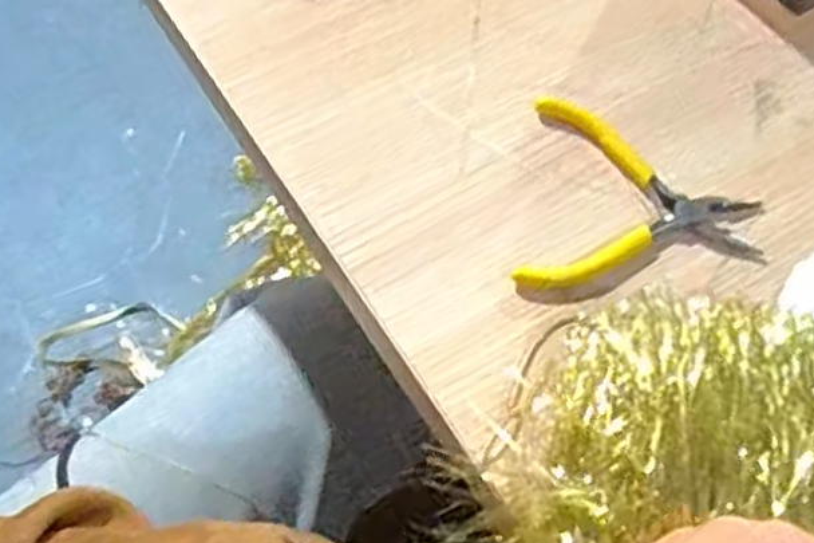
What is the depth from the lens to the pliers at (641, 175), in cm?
42.4
